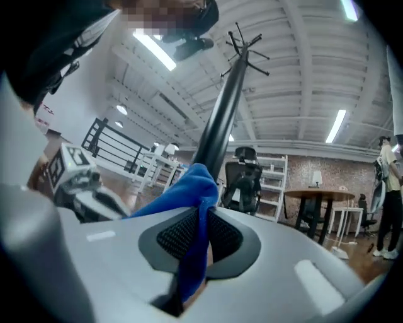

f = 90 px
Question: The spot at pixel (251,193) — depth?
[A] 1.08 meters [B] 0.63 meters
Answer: [A] 1.08 meters

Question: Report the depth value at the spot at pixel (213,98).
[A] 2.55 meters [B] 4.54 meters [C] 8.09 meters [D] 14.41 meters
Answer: [A] 2.55 meters

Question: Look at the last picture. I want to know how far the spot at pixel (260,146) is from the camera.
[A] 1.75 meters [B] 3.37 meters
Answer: [B] 3.37 meters

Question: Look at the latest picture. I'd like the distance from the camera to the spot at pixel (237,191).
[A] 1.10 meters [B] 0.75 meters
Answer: [A] 1.10 meters

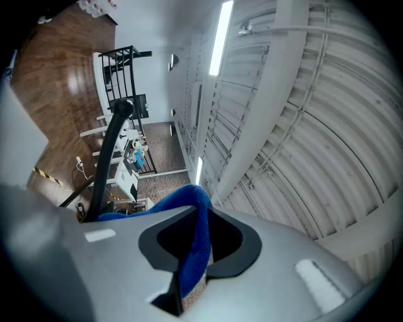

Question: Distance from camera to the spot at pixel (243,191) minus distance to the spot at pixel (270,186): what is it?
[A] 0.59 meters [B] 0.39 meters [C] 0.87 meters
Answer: [A] 0.59 meters

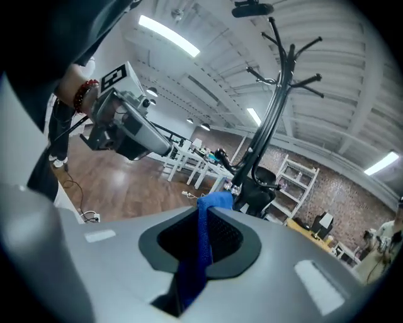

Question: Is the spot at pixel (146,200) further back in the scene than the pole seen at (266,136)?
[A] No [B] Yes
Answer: [B] Yes

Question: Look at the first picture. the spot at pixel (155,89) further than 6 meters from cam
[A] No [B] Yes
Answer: [A] No

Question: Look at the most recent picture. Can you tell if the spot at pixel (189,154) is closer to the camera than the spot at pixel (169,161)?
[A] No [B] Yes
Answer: [B] Yes

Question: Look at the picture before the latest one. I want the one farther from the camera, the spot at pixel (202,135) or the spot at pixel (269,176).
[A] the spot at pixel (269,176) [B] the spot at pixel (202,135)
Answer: [B] the spot at pixel (202,135)

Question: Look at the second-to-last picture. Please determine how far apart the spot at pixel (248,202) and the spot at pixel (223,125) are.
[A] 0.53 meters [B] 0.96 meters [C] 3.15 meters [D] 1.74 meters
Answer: [D] 1.74 meters

